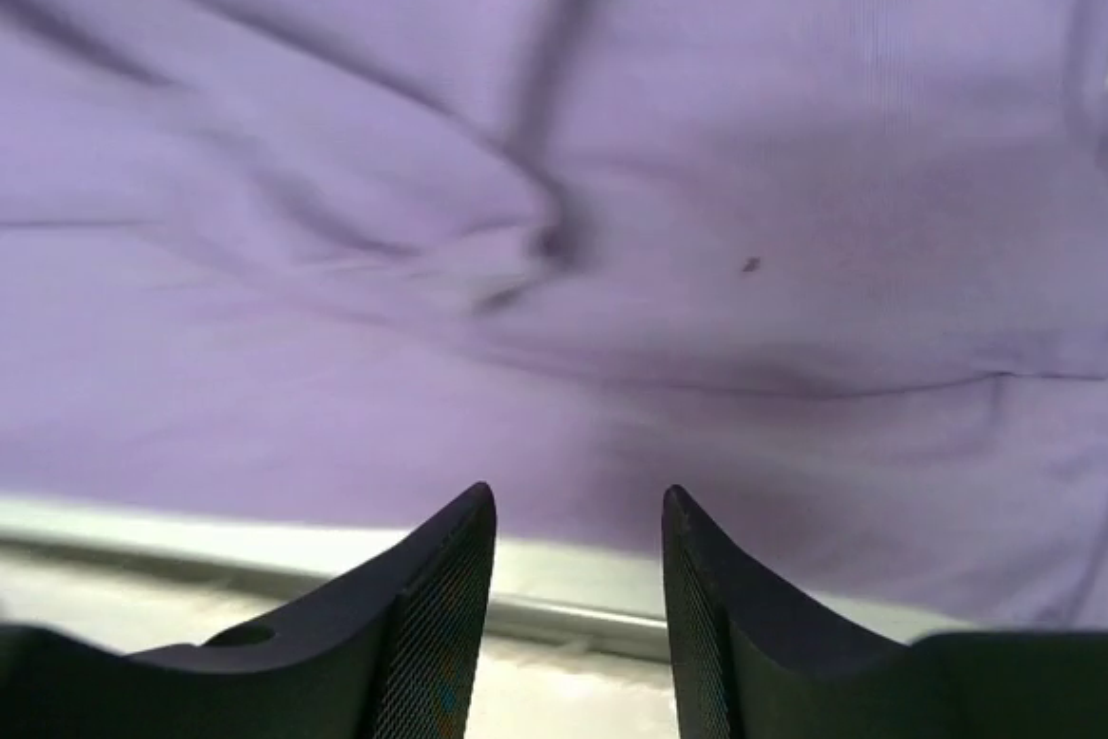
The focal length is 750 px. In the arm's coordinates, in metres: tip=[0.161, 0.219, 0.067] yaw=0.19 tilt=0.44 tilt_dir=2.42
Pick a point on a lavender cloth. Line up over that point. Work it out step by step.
Lavender cloth: at (761, 181)
Where the gripper would land: (647, 374)
Gap right in the picture: about 0.024 m
Gap up in the picture: about 0.052 m
Picture right, in the arm's axes = (cos(yaw), sin(yaw)) = (cos(0.19), sin(0.19)) = (0.982, 0.189)
Picture up, in the arm's axes = (-sin(yaw), cos(yaw)) = (-0.189, 0.982)
Move = gap right * picture right + gap up * picture up = 0.024 * (0.982, 0.189) + 0.052 * (-0.189, 0.982) = (0.014, 0.056) m
New position = tip + move = (0.161, 0.219) + (0.014, 0.056) = (0.175, 0.275) m
Length of the move = sqrt(0.014^2 + 0.056^2) = 0.058 m
Lined up to begin with (within 0.02 m)? 0.058 >= 0.02, so no
